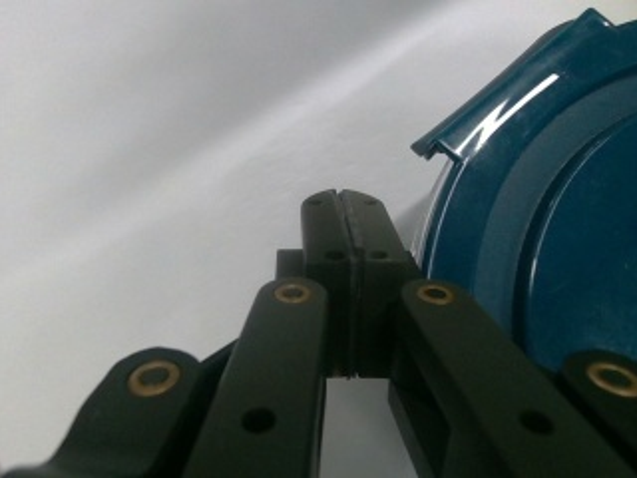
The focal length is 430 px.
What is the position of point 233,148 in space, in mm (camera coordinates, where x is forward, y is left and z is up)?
(159, 31, 33)

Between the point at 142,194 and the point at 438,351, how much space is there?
4.93 inches

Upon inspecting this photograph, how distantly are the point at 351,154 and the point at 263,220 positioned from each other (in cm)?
4.1

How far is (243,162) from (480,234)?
0.301 ft

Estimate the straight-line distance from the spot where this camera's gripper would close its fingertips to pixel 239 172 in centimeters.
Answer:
6.4

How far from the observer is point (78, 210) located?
152mm

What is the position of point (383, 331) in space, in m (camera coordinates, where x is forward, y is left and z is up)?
(0.086, -0.013, -0.018)

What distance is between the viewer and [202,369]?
0.065 metres

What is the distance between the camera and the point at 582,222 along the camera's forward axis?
0.328 feet

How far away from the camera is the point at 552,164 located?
0.326 ft

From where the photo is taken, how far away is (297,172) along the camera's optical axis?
6.23 inches

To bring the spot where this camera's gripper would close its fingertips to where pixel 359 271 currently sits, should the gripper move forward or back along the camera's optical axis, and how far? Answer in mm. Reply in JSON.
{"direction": "back", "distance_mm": 25}

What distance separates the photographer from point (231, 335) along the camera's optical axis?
0.480 ft

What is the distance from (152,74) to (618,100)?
0.492 feet

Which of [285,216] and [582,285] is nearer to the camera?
[582,285]

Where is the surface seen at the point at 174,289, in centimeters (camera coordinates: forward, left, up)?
(14.8, 5.0, -1.8)

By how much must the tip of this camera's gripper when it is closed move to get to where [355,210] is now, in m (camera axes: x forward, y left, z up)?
(0.004, -0.002, 0.010)

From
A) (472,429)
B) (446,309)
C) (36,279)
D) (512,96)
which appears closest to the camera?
(472,429)

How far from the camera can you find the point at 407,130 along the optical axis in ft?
0.535

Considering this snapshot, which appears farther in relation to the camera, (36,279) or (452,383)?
(36,279)

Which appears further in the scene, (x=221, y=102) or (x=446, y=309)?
(x=221, y=102)

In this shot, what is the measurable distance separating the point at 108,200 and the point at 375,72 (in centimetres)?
11.0

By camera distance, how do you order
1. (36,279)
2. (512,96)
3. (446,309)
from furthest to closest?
(36,279) → (512,96) → (446,309)

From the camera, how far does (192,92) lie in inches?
6.39

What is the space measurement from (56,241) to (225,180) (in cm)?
6.3

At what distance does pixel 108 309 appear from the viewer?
14.6 centimetres

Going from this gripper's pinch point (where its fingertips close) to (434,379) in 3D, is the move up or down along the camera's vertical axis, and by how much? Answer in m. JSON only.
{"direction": "down", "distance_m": 0.019}
